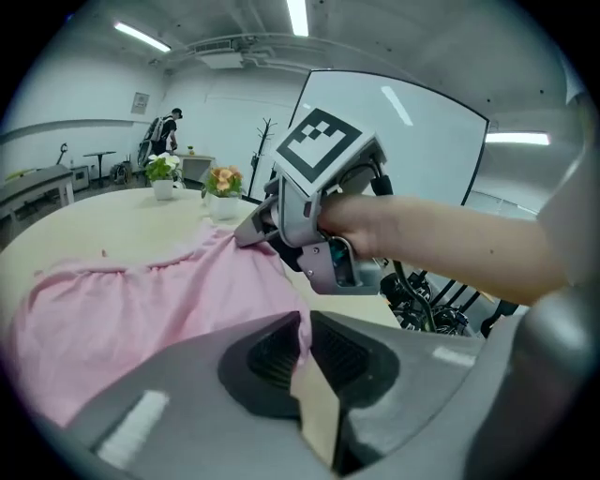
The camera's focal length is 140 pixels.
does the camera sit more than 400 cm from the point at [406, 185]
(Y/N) N
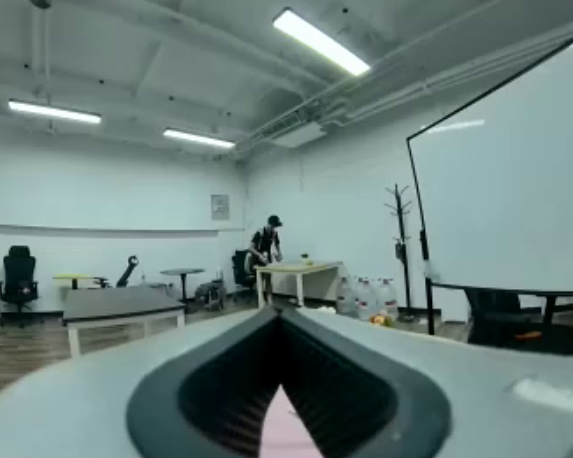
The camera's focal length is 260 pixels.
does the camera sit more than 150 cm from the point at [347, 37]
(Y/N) Y
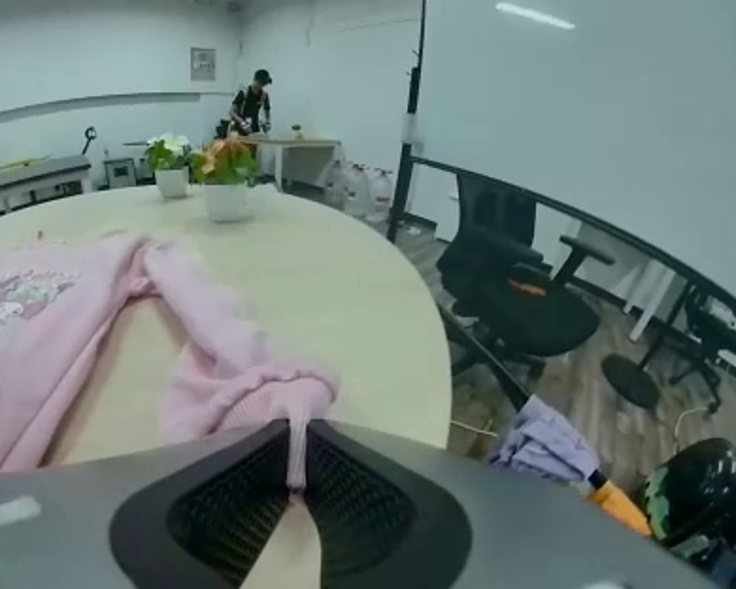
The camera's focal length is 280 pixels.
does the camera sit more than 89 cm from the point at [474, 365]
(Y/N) Y
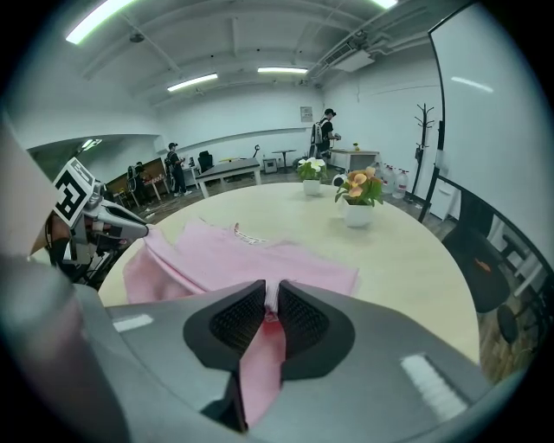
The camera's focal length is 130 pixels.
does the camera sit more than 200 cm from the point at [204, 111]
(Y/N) Y
